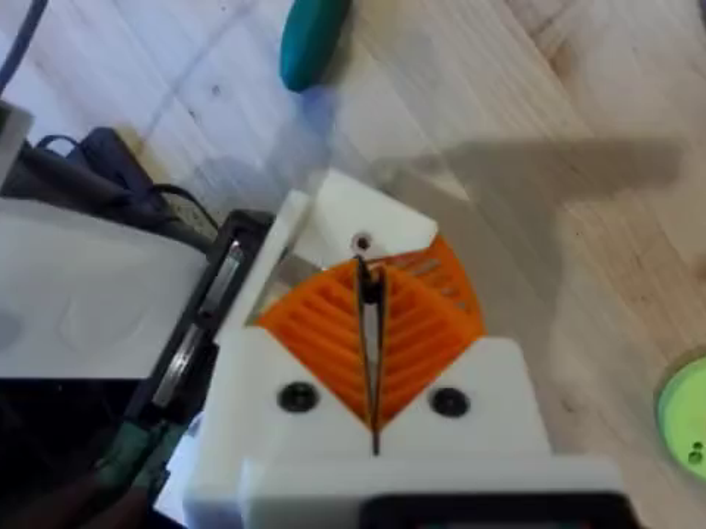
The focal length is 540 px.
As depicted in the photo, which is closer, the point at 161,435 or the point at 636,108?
the point at 161,435

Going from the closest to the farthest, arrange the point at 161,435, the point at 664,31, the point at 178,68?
the point at 161,435, the point at 664,31, the point at 178,68

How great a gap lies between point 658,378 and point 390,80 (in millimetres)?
282

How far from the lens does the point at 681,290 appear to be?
14.18 inches

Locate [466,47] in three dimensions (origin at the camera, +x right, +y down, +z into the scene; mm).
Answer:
(78, -149, 365)

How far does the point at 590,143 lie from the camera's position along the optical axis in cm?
35.8

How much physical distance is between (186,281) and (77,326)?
0.043m

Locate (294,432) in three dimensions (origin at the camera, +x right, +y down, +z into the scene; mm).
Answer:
(-12, 35, 112)

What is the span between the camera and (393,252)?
0.226m

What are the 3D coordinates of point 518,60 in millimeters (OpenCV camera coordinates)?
(112, -138, 359)

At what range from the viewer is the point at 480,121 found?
371mm

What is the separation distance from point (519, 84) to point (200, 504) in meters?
0.341

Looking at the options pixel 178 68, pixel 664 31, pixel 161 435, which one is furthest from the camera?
pixel 178 68

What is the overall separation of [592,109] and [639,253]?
10.3cm

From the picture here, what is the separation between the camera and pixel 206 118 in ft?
1.357

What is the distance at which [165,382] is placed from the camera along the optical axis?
22.3 centimetres

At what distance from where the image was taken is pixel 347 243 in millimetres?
227

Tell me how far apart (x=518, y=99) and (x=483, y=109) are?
0.024m

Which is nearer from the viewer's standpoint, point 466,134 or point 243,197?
point 466,134

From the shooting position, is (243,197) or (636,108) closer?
(636,108)

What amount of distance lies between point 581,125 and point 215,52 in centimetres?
26.9

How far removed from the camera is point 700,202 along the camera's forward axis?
349 millimetres

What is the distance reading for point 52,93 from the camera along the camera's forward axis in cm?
43.9
